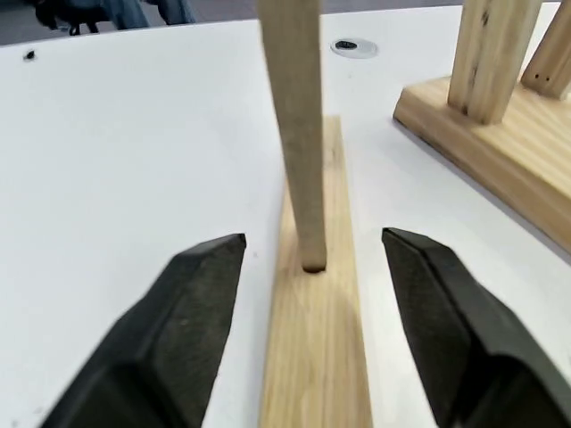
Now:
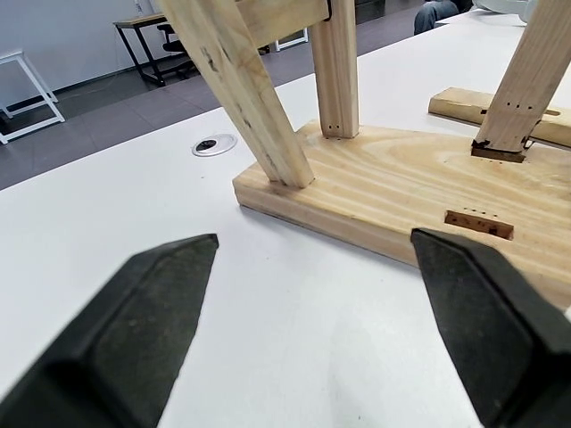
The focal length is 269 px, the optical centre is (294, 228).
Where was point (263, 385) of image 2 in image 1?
hidden
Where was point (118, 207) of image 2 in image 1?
[259, 83]
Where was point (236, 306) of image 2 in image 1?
[411, 208]
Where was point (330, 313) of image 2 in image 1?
[516, 241]
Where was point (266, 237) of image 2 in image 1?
[431, 154]
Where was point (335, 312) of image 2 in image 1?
[521, 241]
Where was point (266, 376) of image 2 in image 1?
hidden
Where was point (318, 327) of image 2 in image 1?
[504, 249]
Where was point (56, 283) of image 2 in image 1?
[209, 137]
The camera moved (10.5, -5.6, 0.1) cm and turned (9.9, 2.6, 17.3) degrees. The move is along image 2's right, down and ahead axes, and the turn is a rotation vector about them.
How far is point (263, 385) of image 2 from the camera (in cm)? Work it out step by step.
In image 1: hidden, so can't triangulate
Estimated depth ~ 14.4 cm
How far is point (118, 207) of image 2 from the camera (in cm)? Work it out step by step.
In image 1: (259, 83)
Lens distortion: small
With the camera's turn undone = (259, 83) rotated by (-9.9, -2.6, -17.3) degrees = (217, 154)
Disparity in x = 217 - 118 = 99 px
Pixels from centre = 217 - 294 = -77 px
Depth = (focal length * move right - pixels from centre * move ahead) / disparity = (269 * 10.5 - (-77) * 0.1) / 99 = (2824.5 - (-7.7)) / 99 = 2832.2 / 99 = 28.6 cm
